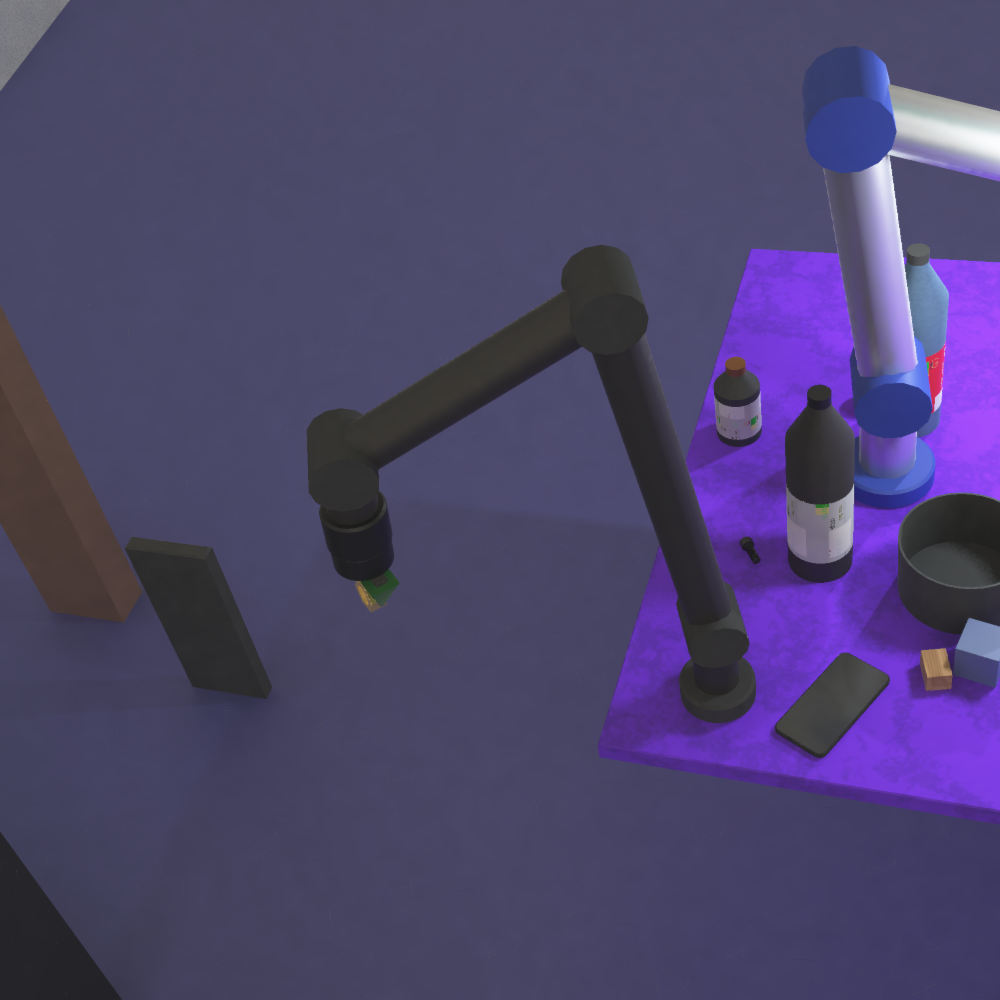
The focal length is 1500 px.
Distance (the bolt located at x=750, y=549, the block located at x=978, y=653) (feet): 1
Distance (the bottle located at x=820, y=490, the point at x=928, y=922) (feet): 4
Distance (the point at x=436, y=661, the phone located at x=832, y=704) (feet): 5
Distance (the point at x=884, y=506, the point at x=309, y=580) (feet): 6
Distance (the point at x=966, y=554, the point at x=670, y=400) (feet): 6
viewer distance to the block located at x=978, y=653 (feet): 6
